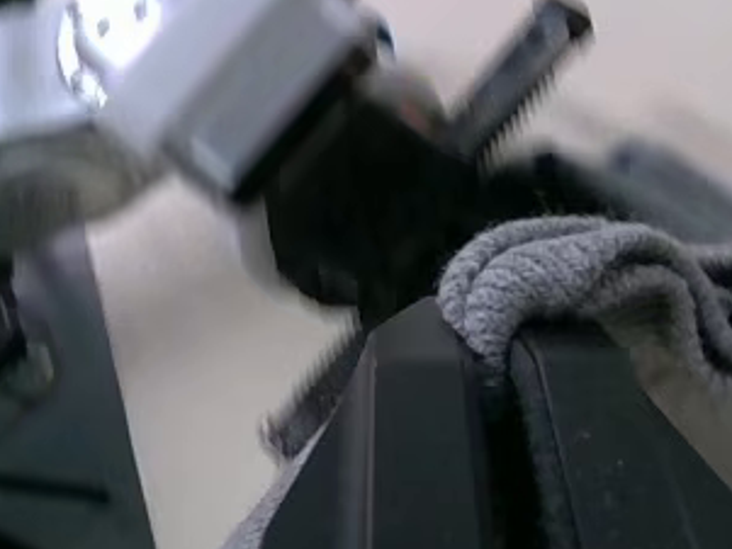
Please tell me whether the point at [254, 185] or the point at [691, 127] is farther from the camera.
The point at [691, 127] is the more distant one.
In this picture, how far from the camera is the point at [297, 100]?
It's about 17.9 cm away.
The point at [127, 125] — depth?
The depth is 18.2 cm.
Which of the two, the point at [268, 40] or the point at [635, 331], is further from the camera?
Probably the point at [268, 40].
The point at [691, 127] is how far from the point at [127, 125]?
~13.0 cm
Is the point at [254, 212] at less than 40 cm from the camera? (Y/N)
Y
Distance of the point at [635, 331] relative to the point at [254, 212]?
The distance is about 10.5 cm.
